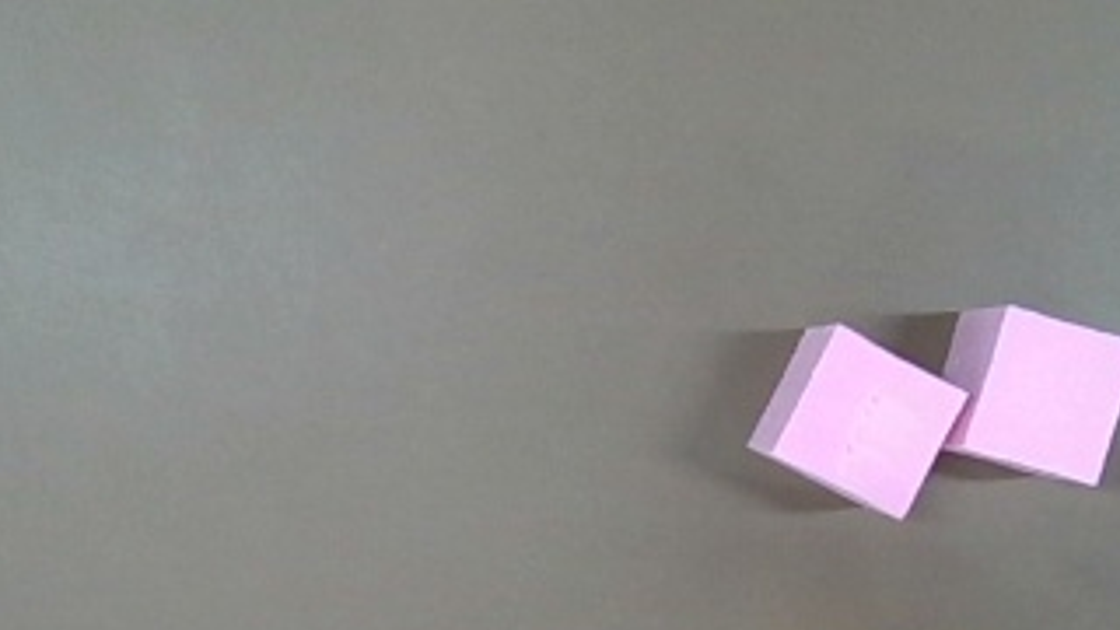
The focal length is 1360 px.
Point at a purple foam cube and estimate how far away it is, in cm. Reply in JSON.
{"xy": [1048, 379], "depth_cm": 56.4}
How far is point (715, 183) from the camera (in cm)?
61.0
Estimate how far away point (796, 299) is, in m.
0.616
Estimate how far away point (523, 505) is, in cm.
62.3
